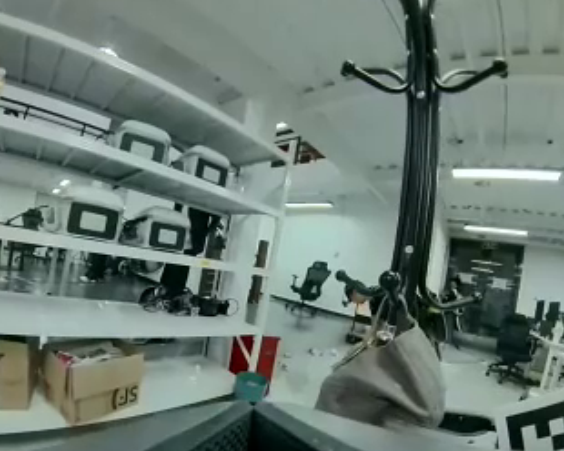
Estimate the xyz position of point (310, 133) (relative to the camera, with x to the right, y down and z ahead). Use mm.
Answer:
(336, -1071, 3203)

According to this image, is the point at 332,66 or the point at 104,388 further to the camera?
the point at 332,66

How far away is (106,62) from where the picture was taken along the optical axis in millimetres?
1019

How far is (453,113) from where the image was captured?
8.404 feet

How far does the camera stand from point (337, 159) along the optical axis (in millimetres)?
3722

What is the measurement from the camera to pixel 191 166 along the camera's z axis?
1.52 meters

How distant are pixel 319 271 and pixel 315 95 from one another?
3.17m

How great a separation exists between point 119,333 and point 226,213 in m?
1.33

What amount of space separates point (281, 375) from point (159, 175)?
83.79 inches

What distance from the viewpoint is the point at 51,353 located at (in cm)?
87.7

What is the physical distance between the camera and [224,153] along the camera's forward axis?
2.07m

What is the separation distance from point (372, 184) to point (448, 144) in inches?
54.96

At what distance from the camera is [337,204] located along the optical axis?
544.1 centimetres

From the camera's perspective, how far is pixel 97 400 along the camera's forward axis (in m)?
0.90

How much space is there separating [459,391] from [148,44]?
4.76 meters

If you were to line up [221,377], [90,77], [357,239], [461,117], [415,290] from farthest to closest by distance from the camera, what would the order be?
[357,239]
[461,117]
[221,377]
[90,77]
[415,290]

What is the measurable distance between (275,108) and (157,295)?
6.858ft

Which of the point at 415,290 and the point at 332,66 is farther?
the point at 332,66

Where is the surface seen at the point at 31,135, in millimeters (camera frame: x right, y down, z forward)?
(-979, -409, 833)

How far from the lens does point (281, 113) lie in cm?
275.6

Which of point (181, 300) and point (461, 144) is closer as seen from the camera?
point (181, 300)

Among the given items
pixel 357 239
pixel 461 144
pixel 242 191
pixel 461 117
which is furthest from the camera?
pixel 357 239

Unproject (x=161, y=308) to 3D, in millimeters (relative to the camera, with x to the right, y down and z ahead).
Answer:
(-801, 540, 1643)
